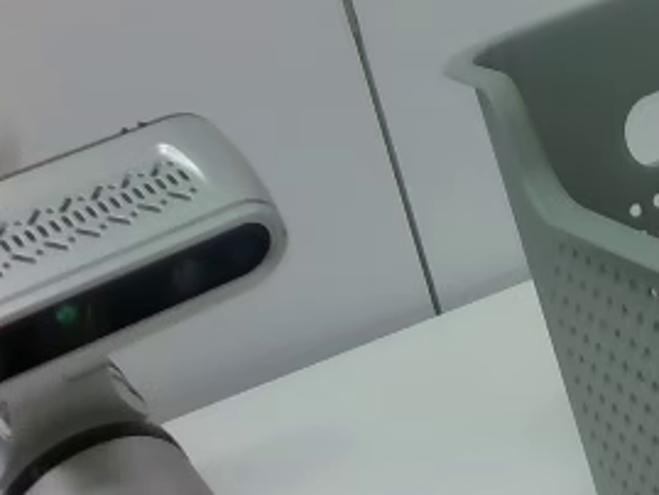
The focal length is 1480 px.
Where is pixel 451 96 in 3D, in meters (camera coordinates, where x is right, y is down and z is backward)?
(0.071, -0.087, -0.856)

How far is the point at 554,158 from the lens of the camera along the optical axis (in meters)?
0.517

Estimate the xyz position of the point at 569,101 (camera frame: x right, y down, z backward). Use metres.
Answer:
(0.084, -0.051, -0.516)

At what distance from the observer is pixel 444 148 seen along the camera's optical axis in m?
0.863

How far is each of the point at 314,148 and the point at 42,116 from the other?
0.489 ft

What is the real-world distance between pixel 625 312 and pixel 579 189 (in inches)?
4.86

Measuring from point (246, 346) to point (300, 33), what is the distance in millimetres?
185

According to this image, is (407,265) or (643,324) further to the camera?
(407,265)

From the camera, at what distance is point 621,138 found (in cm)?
52.7

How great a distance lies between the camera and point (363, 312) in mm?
879

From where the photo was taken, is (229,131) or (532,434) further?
(229,131)

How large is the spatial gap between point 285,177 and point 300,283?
0.064 metres

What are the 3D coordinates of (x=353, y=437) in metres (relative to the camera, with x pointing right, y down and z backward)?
(0.012, 0.094, -0.736)

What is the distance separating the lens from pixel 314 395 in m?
0.805

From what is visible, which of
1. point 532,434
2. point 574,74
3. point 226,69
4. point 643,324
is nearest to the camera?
point 643,324

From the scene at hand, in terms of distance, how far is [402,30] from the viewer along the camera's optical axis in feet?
2.757

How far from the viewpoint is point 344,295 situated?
87.4 centimetres

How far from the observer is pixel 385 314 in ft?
2.893

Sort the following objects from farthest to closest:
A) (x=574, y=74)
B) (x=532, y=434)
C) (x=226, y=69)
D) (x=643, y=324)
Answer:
(x=226, y=69) > (x=532, y=434) > (x=574, y=74) > (x=643, y=324)

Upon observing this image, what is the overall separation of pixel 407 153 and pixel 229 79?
0.366 feet

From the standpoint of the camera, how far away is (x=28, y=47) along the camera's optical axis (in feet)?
2.649

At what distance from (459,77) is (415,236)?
0.418m

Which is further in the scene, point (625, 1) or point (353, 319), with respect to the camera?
point (353, 319)
